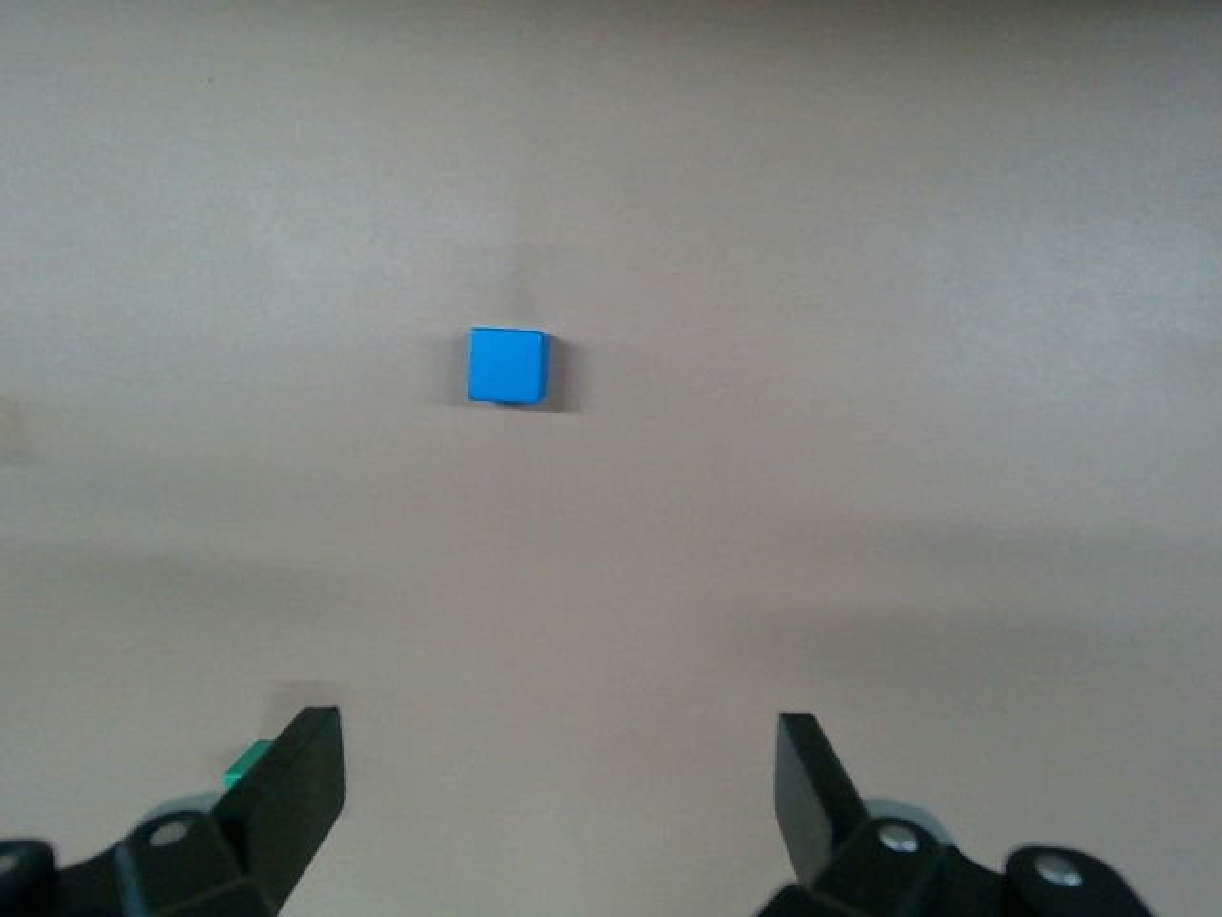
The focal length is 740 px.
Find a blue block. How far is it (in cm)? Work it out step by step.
Pixel: (506, 358)
Endpoints: (468, 365), (547, 365)
Span in pixels = 547 - 468 = 79 px
Physical span ≈ 5.2 cm
Depth = focal length × physical span / span in pixels = 740 × 5.2 / 79 = 48.7 cm
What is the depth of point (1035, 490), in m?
0.539
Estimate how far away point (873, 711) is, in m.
0.568
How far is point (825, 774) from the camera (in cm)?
12.2
